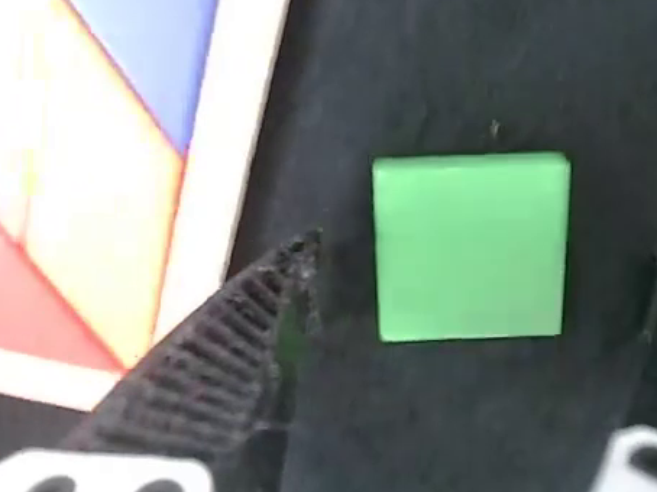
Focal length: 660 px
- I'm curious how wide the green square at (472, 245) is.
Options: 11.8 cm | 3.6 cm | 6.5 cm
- 3.6 cm
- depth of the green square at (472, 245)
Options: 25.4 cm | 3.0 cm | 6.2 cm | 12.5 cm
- 12.5 cm
